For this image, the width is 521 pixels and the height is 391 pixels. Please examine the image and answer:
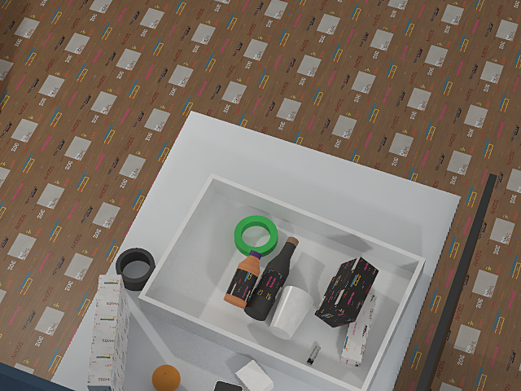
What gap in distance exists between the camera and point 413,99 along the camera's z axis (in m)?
4.30

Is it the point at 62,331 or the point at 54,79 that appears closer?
the point at 62,331

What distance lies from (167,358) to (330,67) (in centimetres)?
189.1

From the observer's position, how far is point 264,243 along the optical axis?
295.1 centimetres

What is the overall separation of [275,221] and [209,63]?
5.071 ft

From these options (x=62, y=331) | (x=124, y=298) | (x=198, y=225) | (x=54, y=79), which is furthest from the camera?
(x=54, y=79)

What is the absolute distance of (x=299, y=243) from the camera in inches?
116.18

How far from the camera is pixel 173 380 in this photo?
2.70 m

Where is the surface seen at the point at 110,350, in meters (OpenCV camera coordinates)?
(-0.341, 0.353, 2.589)

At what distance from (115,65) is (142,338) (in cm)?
181.4

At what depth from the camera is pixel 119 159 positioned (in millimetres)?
4171

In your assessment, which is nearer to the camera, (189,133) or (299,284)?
(299,284)

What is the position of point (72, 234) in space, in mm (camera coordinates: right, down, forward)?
(-663, 136, 4009)

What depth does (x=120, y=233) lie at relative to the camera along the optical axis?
157.82 inches

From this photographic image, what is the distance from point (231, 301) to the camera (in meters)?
2.78

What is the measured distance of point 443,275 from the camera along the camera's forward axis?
12.817ft

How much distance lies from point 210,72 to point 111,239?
0.80 m
